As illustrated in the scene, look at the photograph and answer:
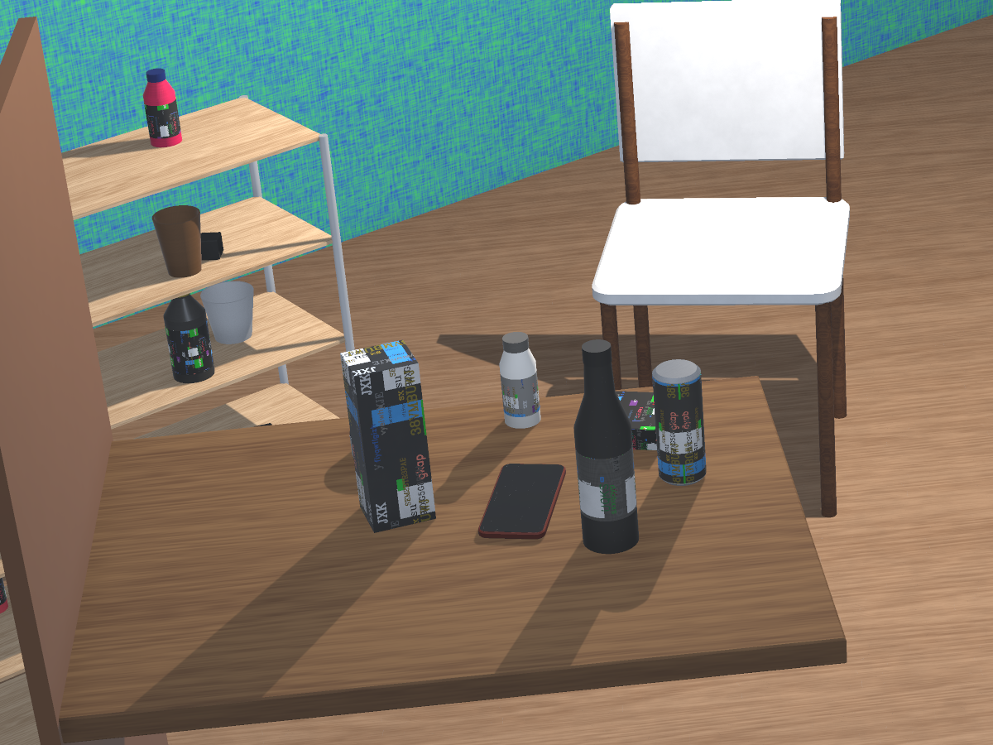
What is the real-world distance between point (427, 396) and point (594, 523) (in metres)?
2.440

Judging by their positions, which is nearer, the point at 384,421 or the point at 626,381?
the point at 384,421

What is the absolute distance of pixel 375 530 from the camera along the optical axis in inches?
103.43

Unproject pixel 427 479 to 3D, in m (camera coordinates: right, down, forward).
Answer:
(-0.075, 0.117, 2.621)

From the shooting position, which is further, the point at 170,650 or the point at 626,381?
the point at 626,381

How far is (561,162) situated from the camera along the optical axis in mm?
6022

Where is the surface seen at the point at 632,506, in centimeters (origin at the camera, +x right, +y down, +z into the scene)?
(14.3, 14.1, 253.7)

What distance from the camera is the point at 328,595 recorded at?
2523mm

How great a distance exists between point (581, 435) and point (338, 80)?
3.185 metres

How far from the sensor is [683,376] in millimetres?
2605

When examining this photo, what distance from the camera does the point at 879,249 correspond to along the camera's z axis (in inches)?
213.11

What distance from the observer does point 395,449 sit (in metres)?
2.594

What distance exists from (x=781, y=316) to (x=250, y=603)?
2.792 meters

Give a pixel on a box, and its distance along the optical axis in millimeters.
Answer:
(388, 435), 2584 millimeters

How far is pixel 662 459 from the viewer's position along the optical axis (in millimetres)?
2655

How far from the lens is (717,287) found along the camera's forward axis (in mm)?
4230

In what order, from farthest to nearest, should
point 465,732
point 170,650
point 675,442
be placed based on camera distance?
point 465,732 > point 675,442 > point 170,650

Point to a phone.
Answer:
(522, 502)

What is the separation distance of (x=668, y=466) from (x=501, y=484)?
0.613 ft
